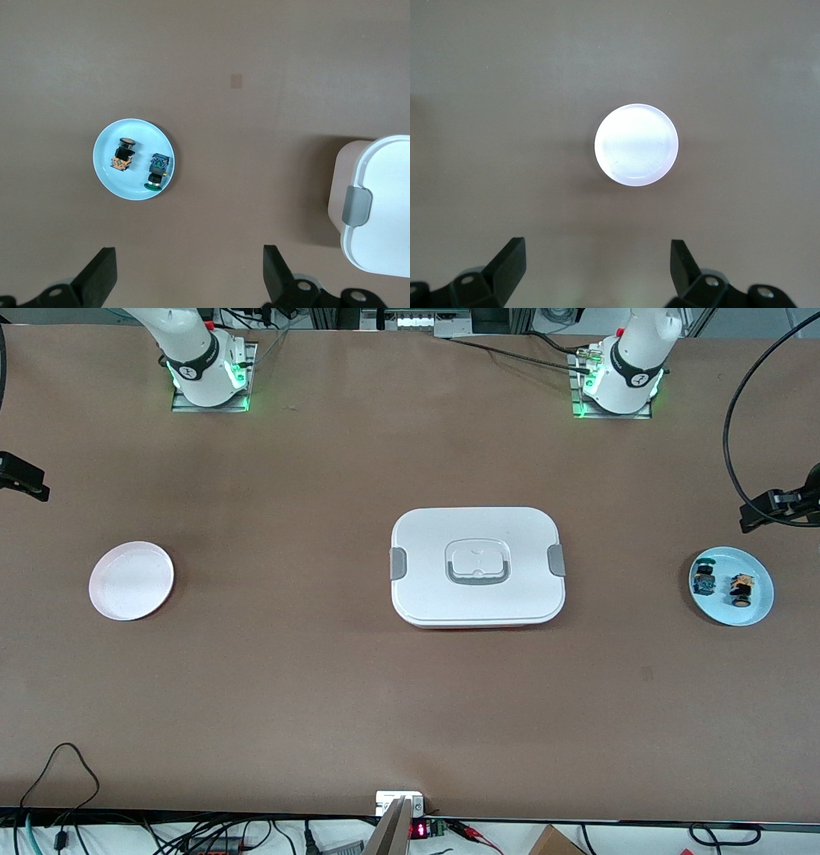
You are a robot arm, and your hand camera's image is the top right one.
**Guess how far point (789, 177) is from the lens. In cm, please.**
Maybe 59.0 centimetres.

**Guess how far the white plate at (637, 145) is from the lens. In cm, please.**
Maybe 56.2 centimetres.

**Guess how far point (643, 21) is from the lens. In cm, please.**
Maybe 51.0 centimetres.

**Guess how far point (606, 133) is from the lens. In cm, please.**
Maybe 55.2 centimetres.

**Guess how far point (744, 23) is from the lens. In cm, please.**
Maybe 51.4 centimetres.

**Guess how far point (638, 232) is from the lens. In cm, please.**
Maybe 61.3 centimetres.

